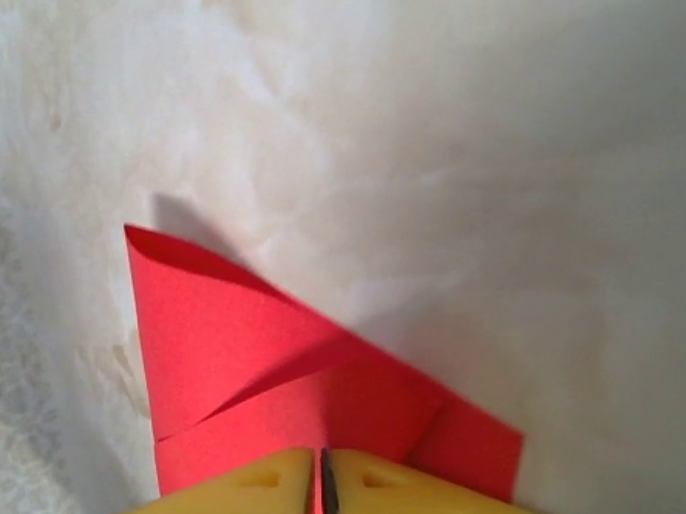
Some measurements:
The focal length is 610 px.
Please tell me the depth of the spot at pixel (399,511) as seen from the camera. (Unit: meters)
0.071 meters
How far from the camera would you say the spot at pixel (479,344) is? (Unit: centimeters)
7.4 centimeters
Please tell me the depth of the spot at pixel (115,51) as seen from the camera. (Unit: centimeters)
13.2 centimeters
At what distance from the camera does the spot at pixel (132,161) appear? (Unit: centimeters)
13.7 centimeters
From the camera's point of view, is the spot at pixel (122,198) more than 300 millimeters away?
No
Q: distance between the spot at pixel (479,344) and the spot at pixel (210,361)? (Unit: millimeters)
61 millimeters
